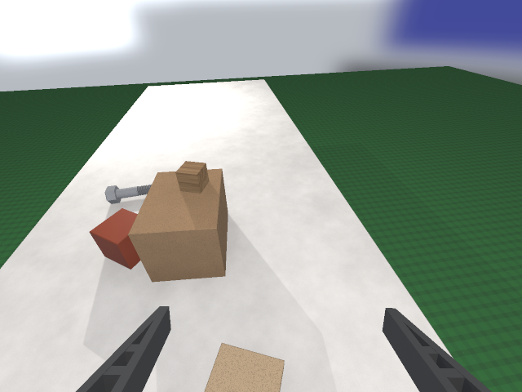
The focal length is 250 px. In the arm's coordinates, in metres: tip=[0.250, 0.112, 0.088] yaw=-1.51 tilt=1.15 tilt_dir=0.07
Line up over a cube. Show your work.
Cube: at (192, 176)
Going straight down, the gripper lands: below the picture
Offset right in the picture ≈ -0.103 m
Offset up in the picture ≈ 0.226 m
Picture right, in the arm's axes = (cos(yaw), sin(yaw)) = (cos(-1.51), sin(-1.51)) = (0.061, -0.998)
Picture up, in the arm's axes = (-sin(yaw), cos(yaw)) = (0.998, 0.061)
Move = offset right * picture right + offset up * picture up = -0.103 * (0.061, -0.998) + 0.226 * (0.998, 0.061) = (0.219, 0.117) m
Target = tip + move = (0.250, 0.112) + (0.219, 0.117) = (0.469, 0.229) m
Distance to move = sqrt(0.219^2 + 0.117^2) = 0.248 m
Lined up already (within 0.02 m)? 0.248 >= 0.02, so no
